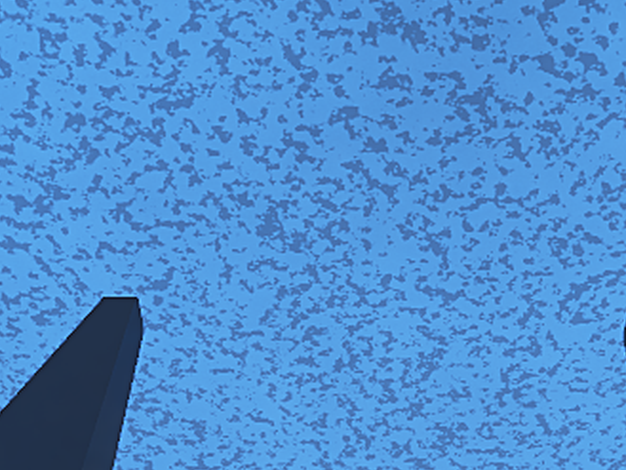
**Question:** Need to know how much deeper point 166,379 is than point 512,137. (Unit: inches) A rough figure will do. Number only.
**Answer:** 3

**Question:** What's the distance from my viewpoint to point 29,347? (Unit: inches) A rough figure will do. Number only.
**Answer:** 12

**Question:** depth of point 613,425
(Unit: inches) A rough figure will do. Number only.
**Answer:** 12

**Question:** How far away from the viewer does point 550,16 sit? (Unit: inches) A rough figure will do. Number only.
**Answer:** 8

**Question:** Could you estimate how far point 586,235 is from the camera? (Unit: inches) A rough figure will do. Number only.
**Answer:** 10

